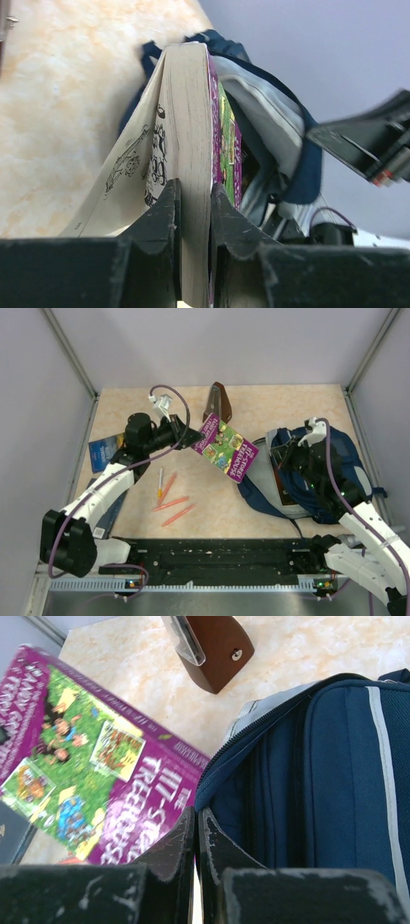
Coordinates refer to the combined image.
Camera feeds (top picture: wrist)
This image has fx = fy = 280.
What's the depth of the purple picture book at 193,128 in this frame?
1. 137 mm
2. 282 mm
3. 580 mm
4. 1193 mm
1

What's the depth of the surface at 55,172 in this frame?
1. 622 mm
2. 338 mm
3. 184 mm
2

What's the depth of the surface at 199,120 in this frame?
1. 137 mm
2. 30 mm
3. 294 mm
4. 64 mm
1

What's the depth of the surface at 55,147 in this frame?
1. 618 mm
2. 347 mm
2

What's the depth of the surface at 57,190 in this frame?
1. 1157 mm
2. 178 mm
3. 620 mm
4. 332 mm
4

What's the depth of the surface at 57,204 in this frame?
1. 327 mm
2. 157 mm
1

